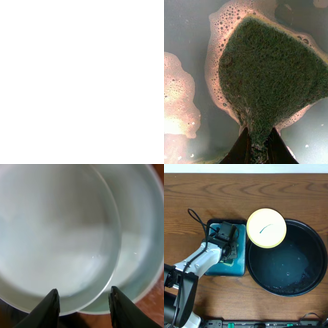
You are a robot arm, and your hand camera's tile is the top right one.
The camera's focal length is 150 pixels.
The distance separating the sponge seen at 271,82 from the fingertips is 3.8 centimetres.
